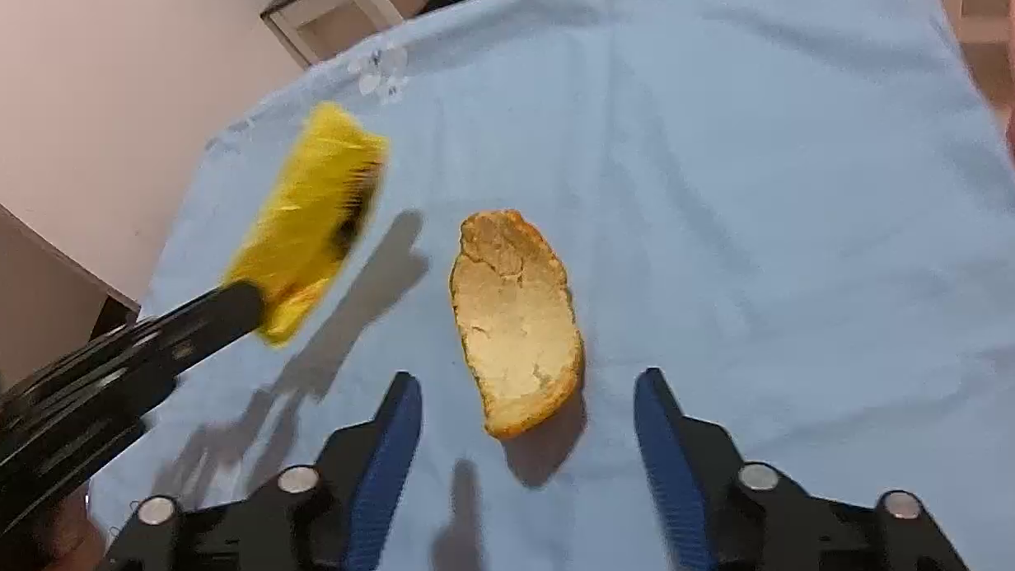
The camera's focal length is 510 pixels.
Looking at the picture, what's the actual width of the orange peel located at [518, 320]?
Somewhere near 3.8 cm.
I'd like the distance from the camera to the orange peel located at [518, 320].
It's roughly 15.2 cm from the lens.
